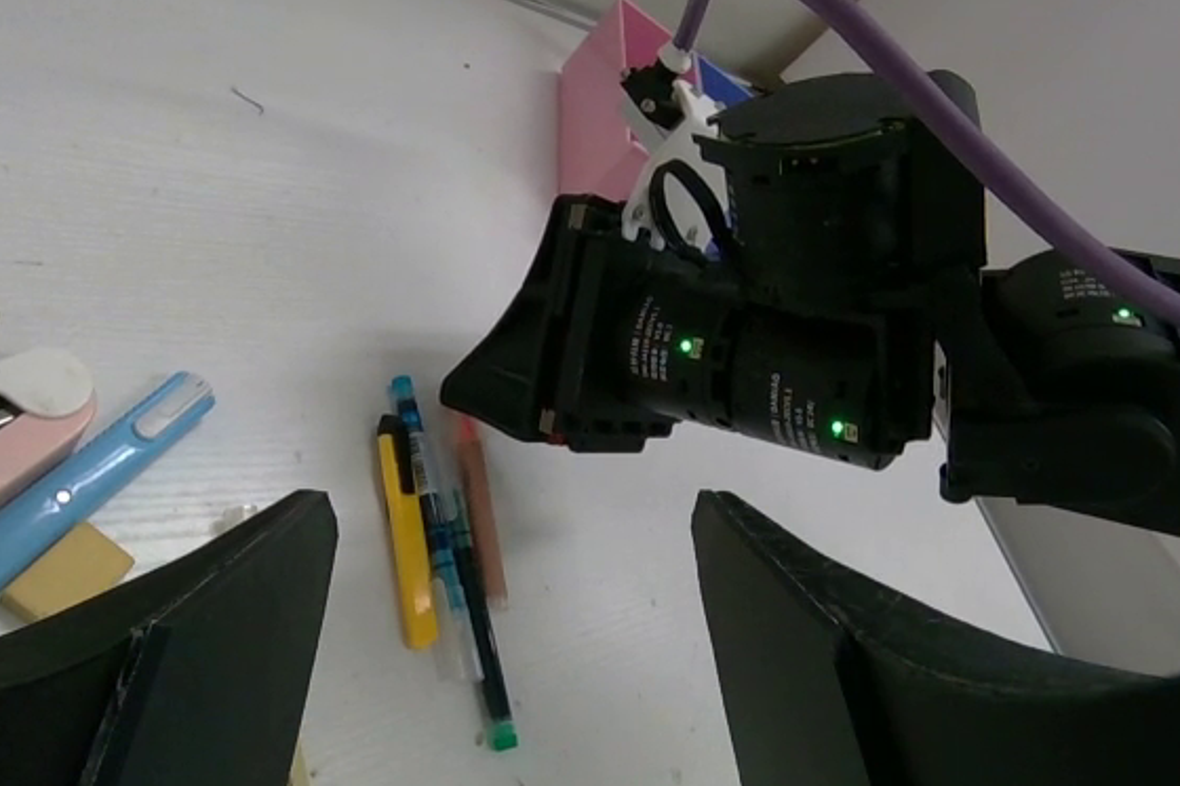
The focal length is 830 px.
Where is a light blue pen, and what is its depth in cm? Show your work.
Position in the image: (49, 517)
Edge pixels: (32, 486), (66, 530)
Size in the image = sqrt((66 - 32)**2 + (530 - 486)**2) = 56 px
Real size ~ 1.8 cm
Distance from the camera = focal length * real size / size in the image = 830 * 1.8 / 56 = 26.7 cm
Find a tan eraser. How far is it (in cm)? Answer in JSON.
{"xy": [64, 572], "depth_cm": 25.9}
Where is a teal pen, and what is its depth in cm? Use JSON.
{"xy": [454, 586], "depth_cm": 35.1}
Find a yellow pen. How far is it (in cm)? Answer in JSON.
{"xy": [403, 544], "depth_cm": 34.1}
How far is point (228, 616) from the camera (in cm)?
9.9
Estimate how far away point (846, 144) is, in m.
0.212
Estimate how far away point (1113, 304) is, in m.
0.230
